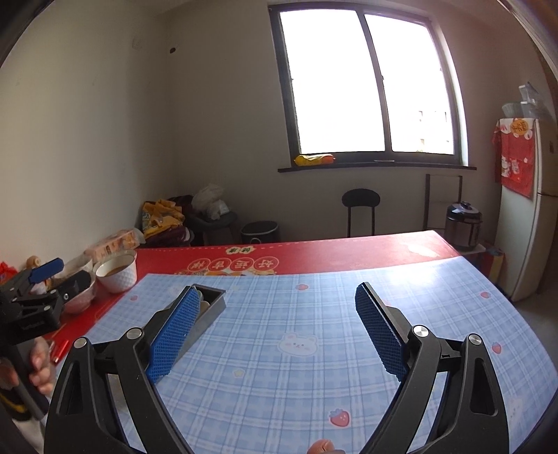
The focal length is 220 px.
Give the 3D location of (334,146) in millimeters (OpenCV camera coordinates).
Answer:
(413, -592, 1374)

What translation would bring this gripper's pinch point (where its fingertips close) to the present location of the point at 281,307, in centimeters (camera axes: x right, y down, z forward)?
(1.2, 11.7, 29.1)

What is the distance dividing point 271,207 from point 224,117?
2.277 ft

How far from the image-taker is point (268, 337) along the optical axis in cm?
34.6

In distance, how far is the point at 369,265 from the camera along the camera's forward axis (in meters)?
0.519

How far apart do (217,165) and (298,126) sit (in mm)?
620

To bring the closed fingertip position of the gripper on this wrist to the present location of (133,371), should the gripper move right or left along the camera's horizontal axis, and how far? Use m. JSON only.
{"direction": "left", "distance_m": 0.046}

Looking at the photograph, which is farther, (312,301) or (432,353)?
(312,301)

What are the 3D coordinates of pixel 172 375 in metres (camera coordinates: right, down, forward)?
(-0.167, 0.233, 0.265)

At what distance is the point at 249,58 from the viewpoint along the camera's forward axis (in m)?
1.105

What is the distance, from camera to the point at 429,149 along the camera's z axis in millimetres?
1256

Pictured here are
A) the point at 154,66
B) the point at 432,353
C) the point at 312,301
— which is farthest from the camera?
the point at 154,66

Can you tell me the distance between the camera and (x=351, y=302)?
39.9cm

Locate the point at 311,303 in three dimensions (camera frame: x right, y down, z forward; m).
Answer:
(0.075, 0.145, 0.418)

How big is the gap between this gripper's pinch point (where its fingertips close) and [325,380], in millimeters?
218

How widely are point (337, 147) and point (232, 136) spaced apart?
718mm

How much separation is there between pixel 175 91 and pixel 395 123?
1.631 m

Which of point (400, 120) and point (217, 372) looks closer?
point (217, 372)

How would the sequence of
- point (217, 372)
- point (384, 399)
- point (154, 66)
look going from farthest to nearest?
1. point (154, 66)
2. point (217, 372)
3. point (384, 399)

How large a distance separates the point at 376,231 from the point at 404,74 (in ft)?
4.130

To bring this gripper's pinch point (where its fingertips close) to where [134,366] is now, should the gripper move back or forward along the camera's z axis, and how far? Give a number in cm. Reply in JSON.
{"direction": "back", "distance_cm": 8.0}

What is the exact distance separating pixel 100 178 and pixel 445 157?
7.383ft

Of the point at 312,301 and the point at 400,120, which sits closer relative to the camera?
the point at 312,301

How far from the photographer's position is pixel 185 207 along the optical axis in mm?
1211

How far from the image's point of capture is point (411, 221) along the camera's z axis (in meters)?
1.312

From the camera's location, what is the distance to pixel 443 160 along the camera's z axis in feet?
4.019

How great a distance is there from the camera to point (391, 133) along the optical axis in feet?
4.170
